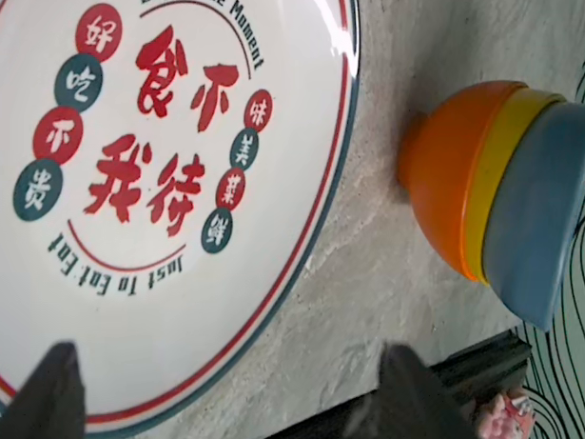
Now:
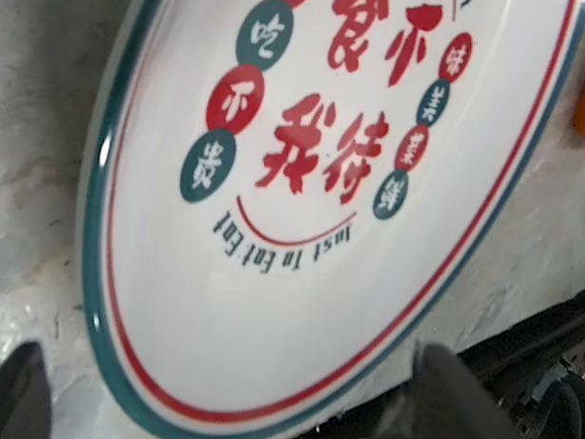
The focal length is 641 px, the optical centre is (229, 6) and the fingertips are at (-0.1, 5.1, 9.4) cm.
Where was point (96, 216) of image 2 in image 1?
out of view
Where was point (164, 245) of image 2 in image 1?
[2, 259]
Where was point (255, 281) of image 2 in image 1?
[93, 301]
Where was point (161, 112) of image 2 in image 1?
out of view
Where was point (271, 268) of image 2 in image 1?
[107, 290]
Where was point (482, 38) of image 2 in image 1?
[279, 94]
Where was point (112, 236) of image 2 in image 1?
out of view
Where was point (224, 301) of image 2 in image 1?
[64, 318]
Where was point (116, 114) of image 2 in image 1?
out of view
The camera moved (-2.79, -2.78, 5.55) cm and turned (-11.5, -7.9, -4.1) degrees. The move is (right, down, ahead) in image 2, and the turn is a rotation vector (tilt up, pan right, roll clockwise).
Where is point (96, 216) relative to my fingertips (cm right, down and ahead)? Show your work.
Same point in image 1: out of view, so can't triangulate
Depth ≈ 11.1 cm
Right of the camera ≈ -2.3 cm
Down from the camera ≈ 3.4 cm
From the fingertips = (right, down, depth) - fingertips = (-2.3, 3.4, 11.1) - (-0.1, 5.1, 9.4) = (-2.2, -1.7, 1.7) cm
Between the fingers? no
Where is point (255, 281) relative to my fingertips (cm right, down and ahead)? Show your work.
Same point in image 1: (93, 301)
Lens distortion: small
With the camera's turn undone = (93, 301) rotated by (11.5, 7.9, 4.1) degrees = (175, 146)
Disparity in y = 146 - 281 = -135 px
Pixels from centre = 146 - 6 = 140 px
Depth = (focal length * move down - pixels from centre * move ahead) / disparity = (641 * (-2.78) - 140 * 5.55) / (-135) = (-1781.98 - 777) / (-135) = -2558.98 / (-135) = 19.0 cm
Right of the camera ≈ 0.8 cm
Down from the camera ≈ 7.6 cm
From the fingertips = (right, down, depth) - fingertips = (0.8, 7.6, 19.0) - (-0.1, 5.1, 9.4) = (0.9, 2.5, 9.6) cm
Between the fingers? no
